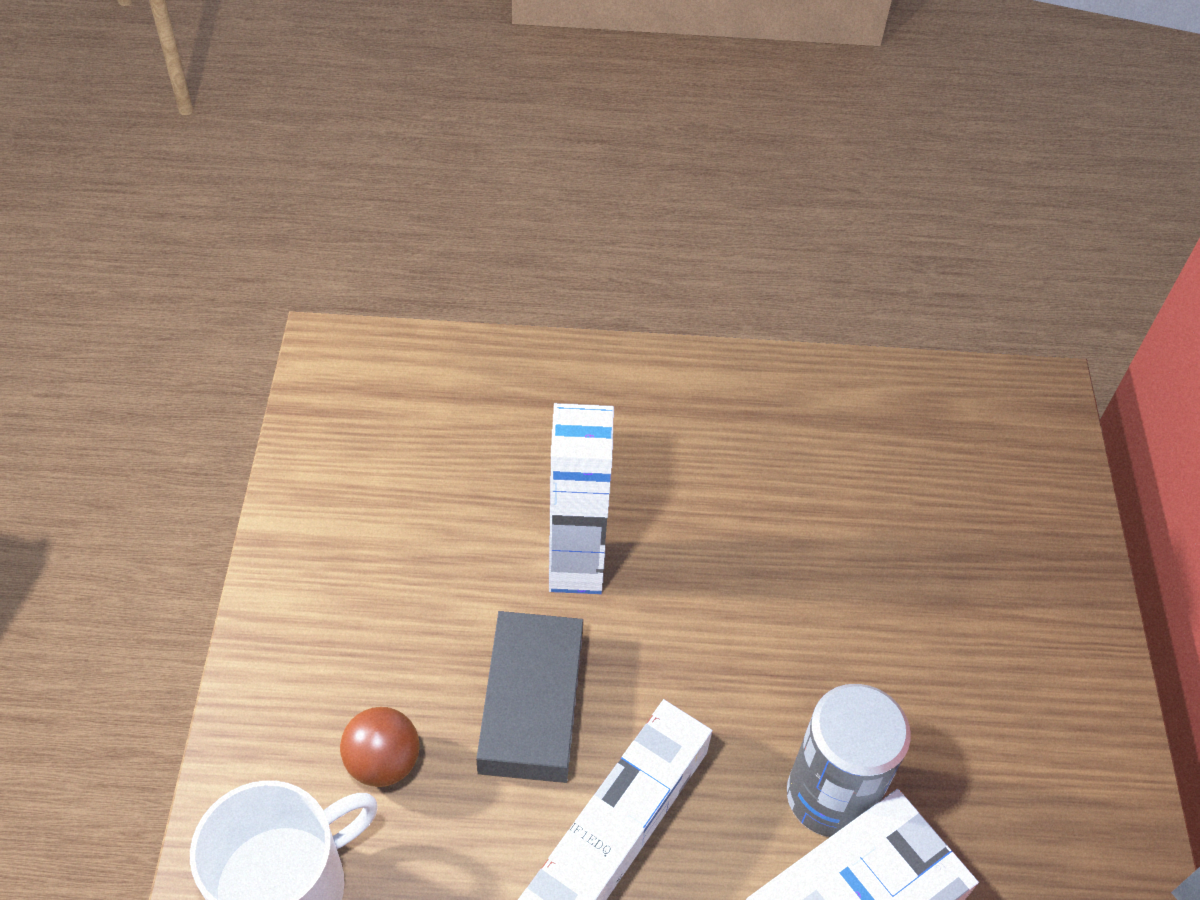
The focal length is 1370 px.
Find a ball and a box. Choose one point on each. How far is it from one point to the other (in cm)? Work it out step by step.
Ball: pixel (379, 746), depth ≈ 96.5 cm
Box: pixel (530, 697), depth ≈ 101.9 cm
Gap across the image ≈ 10.6 cm
Depth gap = 101.9 − 96.5 = 5.4 cm
Straight-line distance = √(gap across the image² + depth gap²) = √(10.6² + 5.4²) = 11.9 cm
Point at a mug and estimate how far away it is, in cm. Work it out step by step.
Pixel: (274, 844)
Opposite edges: (192, 840), (351, 840)
Apparent size = 351 − 192 = 159 px
True size ≈ 11.2 cm
Distance = focal length × true size ÷ apparent size = 1370 × 11.2 ÷ 159 = 96.5 cm
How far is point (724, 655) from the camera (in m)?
1.08
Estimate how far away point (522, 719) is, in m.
1.01
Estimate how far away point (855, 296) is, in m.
2.44
